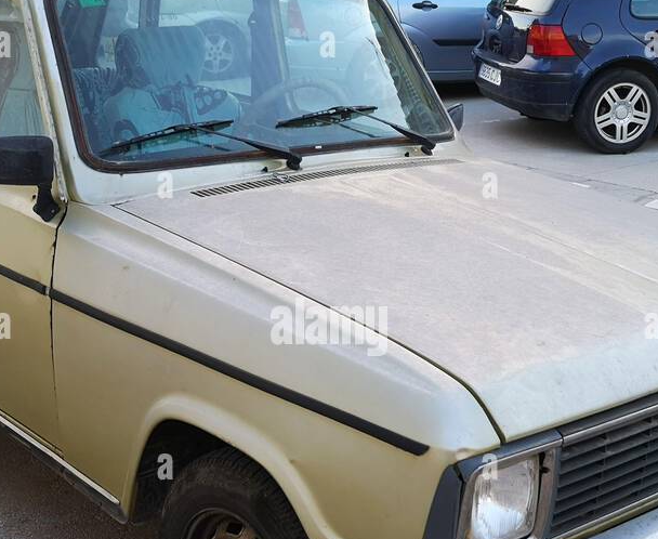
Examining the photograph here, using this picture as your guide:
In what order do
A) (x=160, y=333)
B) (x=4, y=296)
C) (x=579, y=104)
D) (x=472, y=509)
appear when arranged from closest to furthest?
(x=472, y=509)
(x=160, y=333)
(x=4, y=296)
(x=579, y=104)

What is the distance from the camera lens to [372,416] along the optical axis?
2447mm

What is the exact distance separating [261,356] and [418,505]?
54 cm

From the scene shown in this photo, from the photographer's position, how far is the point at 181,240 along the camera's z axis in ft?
10.0

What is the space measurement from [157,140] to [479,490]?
1.59 metres

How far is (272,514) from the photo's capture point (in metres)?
2.71

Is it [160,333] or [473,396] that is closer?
[473,396]

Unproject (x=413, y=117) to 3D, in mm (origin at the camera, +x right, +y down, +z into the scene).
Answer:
(290, -514, 4100)

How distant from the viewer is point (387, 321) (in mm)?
2649

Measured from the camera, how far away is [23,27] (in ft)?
11.7

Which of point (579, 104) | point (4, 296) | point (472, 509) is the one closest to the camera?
point (472, 509)

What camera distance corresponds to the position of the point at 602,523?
2.68m

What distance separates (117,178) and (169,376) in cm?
70

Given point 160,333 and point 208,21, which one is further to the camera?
point 208,21

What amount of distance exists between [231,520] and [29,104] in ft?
4.63

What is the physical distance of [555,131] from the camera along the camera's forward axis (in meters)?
11.8

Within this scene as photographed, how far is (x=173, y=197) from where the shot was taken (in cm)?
335

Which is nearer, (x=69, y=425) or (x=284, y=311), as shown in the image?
(x=284, y=311)

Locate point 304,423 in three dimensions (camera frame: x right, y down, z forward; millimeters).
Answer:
(-54, 339, 2583)

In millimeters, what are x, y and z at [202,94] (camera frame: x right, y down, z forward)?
(-380, -523, 3632)

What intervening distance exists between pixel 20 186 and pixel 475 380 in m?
1.67

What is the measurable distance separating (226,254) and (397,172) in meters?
0.98

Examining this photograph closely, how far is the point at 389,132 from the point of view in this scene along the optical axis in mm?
3966
